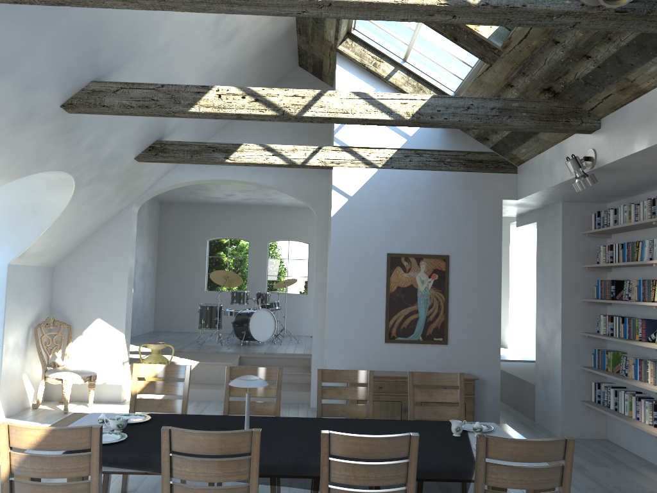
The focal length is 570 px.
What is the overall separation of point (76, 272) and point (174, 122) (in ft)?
8.93

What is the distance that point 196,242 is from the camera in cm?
1306

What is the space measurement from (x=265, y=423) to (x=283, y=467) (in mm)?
792

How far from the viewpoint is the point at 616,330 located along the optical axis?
20.1 feet

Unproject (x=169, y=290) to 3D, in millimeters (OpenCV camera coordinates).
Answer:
(-3619, 1002, 12967)

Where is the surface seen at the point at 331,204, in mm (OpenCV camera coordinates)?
(35, -510, 6903)

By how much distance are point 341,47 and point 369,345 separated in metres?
3.52

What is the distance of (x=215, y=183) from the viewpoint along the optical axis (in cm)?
1034

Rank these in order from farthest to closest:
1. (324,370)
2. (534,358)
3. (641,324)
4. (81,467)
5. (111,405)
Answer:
(534,358) → (111,405) → (641,324) → (324,370) → (81,467)

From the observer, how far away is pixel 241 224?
13112 mm

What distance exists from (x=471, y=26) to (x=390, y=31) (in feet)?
5.55

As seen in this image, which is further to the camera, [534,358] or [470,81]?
[534,358]

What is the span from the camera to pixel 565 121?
4851 mm

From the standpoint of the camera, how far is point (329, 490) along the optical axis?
271 centimetres

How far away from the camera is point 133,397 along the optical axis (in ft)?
14.9

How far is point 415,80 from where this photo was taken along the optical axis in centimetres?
674

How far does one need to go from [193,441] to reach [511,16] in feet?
8.59

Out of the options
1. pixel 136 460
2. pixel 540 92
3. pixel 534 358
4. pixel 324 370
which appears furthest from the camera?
pixel 534 358

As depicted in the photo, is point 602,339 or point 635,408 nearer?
point 635,408

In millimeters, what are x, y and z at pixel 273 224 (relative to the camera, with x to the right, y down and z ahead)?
(-1266, -496, 13133)

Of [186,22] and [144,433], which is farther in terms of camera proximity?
[186,22]

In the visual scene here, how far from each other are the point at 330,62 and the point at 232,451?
5710 mm

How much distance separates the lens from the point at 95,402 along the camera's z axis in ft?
25.2
